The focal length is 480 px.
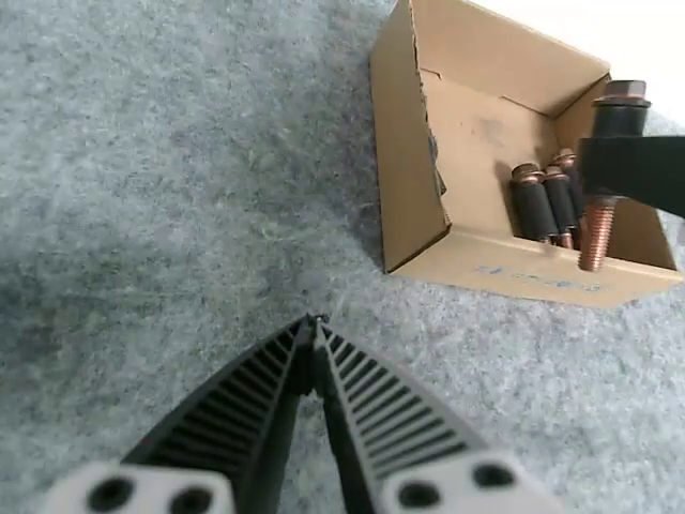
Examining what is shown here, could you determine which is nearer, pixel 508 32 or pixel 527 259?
pixel 527 259

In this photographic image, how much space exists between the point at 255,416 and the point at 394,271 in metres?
0.144

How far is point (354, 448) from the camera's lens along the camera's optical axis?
0.086 meters

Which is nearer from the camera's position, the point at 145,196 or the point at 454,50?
the point at 145,196

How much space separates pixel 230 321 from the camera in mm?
192

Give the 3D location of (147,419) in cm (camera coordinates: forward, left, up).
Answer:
(16.6, 6.7, -5.6)

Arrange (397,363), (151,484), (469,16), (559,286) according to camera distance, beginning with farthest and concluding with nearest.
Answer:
(469,16)
(559,286)
(397,363)
(151,484)

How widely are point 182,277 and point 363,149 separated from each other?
0.401ft

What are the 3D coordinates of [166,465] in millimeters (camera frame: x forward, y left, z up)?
(80, 29, -35)

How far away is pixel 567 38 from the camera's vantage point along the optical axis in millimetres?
388

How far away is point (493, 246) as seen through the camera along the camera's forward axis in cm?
20.6

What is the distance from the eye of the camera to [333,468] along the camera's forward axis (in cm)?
18.6

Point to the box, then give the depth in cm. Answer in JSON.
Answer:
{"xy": [401, 161], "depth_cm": 23.3}

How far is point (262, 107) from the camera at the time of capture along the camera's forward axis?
0.243 m

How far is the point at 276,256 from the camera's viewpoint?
213 millimetres

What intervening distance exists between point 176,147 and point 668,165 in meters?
0.185

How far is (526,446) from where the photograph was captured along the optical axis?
0.228 m

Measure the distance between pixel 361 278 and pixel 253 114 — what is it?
0.321ft

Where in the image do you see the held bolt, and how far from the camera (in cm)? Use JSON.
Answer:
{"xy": [603, 203], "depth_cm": 18.8}
